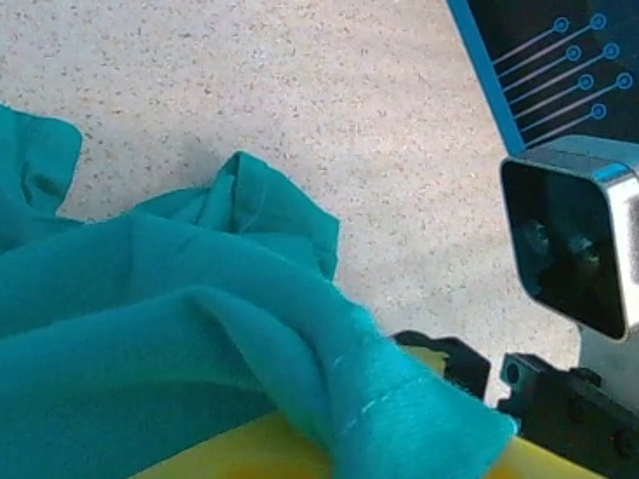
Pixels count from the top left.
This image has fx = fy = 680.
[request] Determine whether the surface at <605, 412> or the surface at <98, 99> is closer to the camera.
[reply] The surface at <605, 412>.
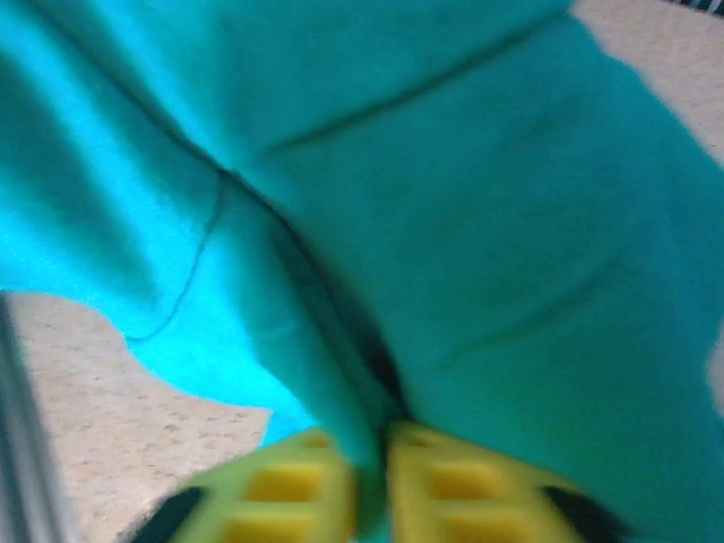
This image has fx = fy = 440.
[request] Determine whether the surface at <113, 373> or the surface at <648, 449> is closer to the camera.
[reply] The surface at <648, 449>.
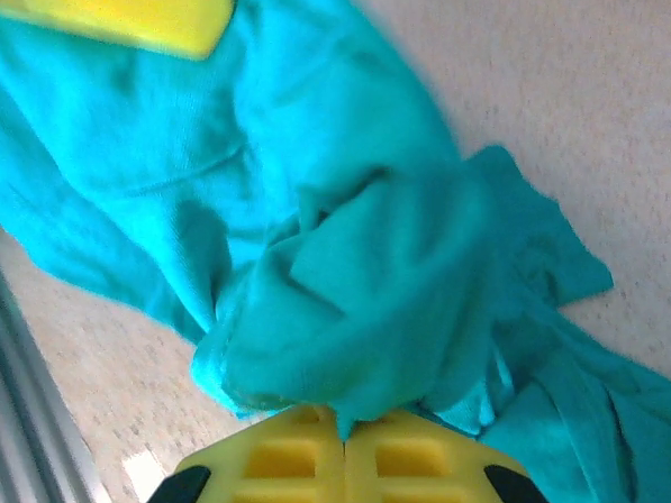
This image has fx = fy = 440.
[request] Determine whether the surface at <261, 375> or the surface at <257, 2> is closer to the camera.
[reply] The surface at <261, 375>.
